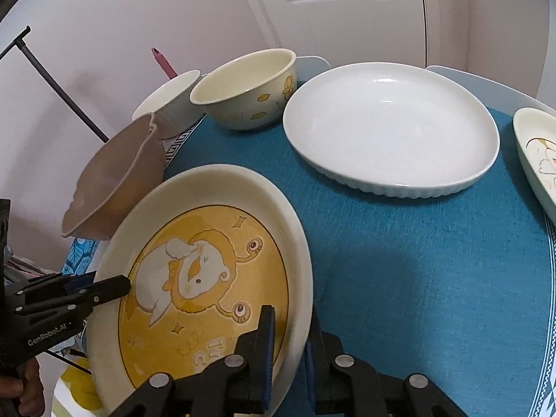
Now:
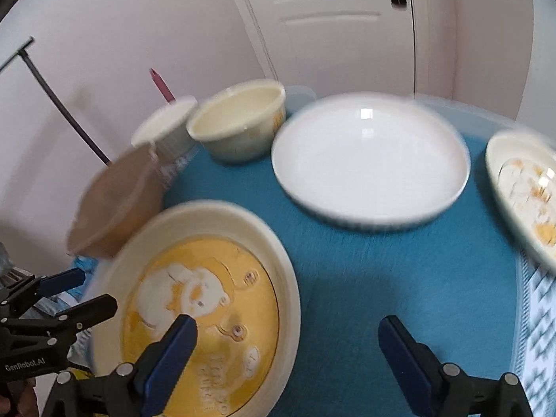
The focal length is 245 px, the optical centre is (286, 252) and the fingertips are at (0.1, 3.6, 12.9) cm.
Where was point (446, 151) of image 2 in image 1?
[472, 121]
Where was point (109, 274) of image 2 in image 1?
[107, 255]
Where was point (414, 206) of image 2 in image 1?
[442, 177]
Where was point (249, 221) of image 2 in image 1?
[256, 184]
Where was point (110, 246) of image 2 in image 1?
[108, 226]
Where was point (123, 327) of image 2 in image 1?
[120, 314]
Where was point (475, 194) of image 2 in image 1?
[503, 169]
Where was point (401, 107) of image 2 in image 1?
[422, 76]
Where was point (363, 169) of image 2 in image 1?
[384, 135]
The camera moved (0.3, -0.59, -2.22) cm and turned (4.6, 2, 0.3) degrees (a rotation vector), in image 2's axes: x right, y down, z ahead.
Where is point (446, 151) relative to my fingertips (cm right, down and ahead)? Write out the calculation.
Match in image 1: (472, 121)
Lens distortion: too large to triangulate
Estimated depth ≈ 16.0 cm
Right of the camera ≈ 13.5 cm
Down from the camera ≈ -8.5 cm
From the fingertips = (right, down, depth) − fingertips = (13.5, -8.5, 16.0) − (0.1, 3.6, 12.9) = (13.4, -12.1, 3.1) cm
Between the fingers? no
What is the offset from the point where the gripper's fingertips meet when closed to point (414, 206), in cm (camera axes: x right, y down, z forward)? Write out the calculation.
Match in image 1: (442, 177)
Lens distortion: too large to triangulate
Estimated depth ≈ 16.1 cm
Right of the camera ≈ 9.5 cm
Down from the camera ≈ -3.4 cm
From the fingertips = (right, down, depth) − fingertips = (9.5, -3.4, 16.1) − (0.1, 3.6, 12.9) = (9.4, -7.0, 3.2) cm
Between the fingers? no
